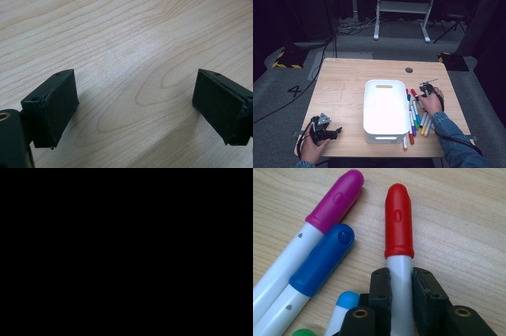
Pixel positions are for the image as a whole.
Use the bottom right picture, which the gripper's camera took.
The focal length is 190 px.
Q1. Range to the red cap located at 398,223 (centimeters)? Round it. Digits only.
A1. 9

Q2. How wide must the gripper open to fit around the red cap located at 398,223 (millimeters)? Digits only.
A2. 13

